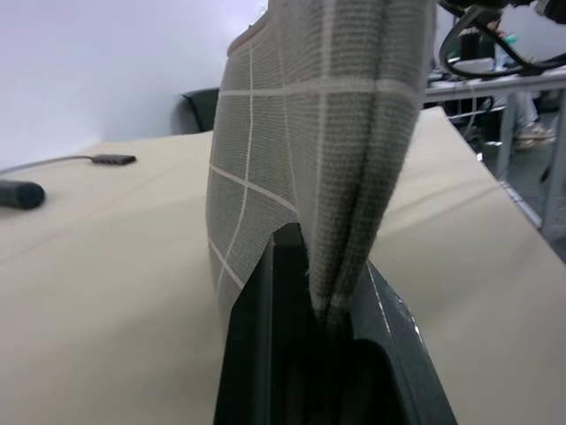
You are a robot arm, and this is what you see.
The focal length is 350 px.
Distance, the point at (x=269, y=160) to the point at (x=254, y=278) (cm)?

5.8

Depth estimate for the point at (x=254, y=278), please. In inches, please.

2.7

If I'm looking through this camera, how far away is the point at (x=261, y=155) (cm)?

12.4

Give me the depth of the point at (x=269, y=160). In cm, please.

11.8

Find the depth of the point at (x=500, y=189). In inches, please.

11.0

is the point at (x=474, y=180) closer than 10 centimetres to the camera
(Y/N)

N

